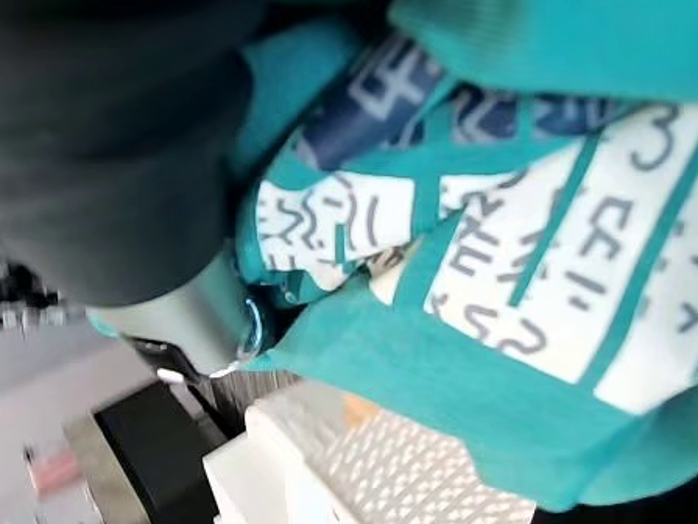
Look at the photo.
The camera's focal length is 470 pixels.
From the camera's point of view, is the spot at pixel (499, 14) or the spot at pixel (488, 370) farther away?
the spot at pixel (488, 370)
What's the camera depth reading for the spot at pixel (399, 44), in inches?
about 3.3 in
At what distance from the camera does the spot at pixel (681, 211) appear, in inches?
about 2.9 in
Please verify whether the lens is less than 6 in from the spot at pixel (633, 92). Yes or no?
yes
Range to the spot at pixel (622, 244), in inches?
about 3.0 in
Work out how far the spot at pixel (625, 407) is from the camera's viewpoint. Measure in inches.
about 3.5 in
